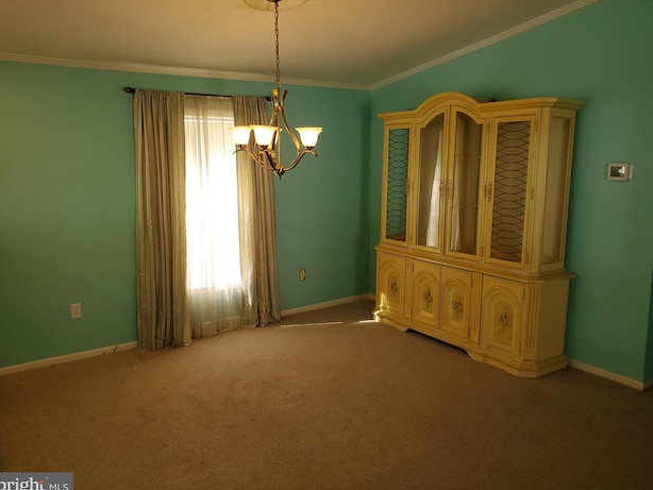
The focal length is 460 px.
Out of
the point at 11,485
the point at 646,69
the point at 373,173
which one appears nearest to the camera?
the point at 11,485

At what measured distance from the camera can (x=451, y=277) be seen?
12.0 feet

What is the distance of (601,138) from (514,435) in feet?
6.50

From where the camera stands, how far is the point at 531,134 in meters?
3.06

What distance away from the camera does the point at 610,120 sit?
9.67 ft

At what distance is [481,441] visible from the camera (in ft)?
8.12

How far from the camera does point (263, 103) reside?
4289 millimetres

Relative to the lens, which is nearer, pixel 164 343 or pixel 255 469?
pixel 255 469

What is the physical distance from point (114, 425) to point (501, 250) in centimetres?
282

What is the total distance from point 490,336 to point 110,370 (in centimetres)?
290

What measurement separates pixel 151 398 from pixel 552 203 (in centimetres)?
303

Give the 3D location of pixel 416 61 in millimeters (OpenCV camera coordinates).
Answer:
(798, -1633, 4053)

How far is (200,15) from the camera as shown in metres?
2.78

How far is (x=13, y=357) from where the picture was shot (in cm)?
353

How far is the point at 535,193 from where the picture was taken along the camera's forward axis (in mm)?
3086

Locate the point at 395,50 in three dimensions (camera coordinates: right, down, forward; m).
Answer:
(0.55, -1.57, 3.68)

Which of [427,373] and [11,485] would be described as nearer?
[11,485]

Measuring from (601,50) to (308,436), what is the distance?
3.02 meters

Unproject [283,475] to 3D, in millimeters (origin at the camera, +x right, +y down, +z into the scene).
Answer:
(-210, 1129, 2242)

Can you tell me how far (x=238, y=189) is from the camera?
4.23 m

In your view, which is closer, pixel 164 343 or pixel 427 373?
pixel 427 373

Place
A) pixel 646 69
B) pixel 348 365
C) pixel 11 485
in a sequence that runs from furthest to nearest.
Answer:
pixel 348 365 → pixel 646 69 → pixel 11 485

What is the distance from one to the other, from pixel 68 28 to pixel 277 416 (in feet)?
8.98
